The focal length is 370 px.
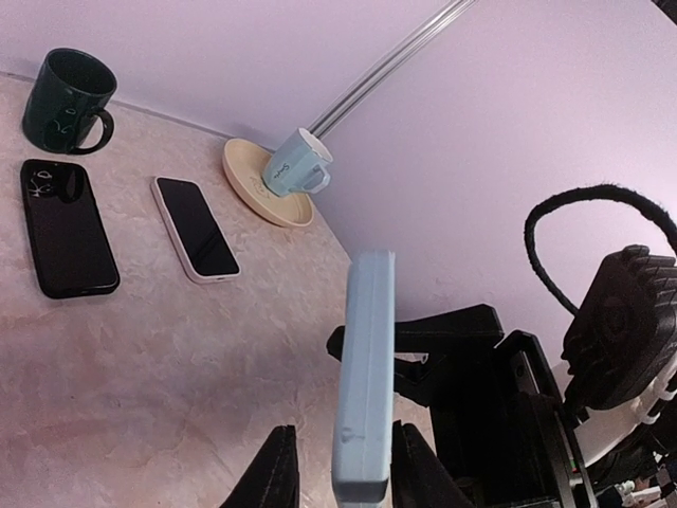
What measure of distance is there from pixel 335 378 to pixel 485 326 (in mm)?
326

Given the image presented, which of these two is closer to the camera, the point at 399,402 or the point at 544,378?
the point at 544,378

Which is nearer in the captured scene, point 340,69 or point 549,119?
point 549,119

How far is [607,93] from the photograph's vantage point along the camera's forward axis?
0.57 metres

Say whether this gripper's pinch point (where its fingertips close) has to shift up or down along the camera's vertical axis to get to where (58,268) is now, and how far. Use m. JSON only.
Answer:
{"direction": "up", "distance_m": 0.040}

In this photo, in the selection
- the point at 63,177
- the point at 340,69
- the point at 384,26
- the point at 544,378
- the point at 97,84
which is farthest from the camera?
the point at 340,69

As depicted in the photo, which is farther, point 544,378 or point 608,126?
point 608,126

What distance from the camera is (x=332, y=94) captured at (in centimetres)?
79.2

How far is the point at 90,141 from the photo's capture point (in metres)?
0.36

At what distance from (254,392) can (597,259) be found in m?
0.64

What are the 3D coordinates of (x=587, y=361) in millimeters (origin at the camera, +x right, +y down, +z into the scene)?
(86, 37, 107)

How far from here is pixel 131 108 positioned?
494 millimetres

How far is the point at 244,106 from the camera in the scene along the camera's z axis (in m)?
0.66

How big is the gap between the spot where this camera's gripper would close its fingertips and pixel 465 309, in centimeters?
10.2

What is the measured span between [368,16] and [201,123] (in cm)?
38.0

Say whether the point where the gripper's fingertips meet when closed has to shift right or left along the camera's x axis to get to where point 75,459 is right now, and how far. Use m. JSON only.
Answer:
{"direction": "left", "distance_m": 0.173}

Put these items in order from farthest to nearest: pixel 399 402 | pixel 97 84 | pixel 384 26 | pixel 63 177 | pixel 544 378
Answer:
pixel 384 26
pixel 399 402
pixel 97 84
pixel 63 177
pixel 544 378

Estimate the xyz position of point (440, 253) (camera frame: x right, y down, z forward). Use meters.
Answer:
(0.205, -0.002, 0.743)

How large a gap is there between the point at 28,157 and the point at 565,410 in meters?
0.46

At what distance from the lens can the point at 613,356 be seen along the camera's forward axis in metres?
0.09

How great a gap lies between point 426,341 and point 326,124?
2.527ft

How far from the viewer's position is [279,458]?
74mm

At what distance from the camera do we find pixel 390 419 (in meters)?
0.07

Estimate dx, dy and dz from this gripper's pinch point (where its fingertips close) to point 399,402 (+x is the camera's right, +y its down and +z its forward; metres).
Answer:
(0.089, 0.174, 0.440)

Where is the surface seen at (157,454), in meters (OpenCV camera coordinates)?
(-0.134, 0.146, 0.224)

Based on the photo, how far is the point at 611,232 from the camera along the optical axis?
579 mm

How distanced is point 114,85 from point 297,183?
0.36m
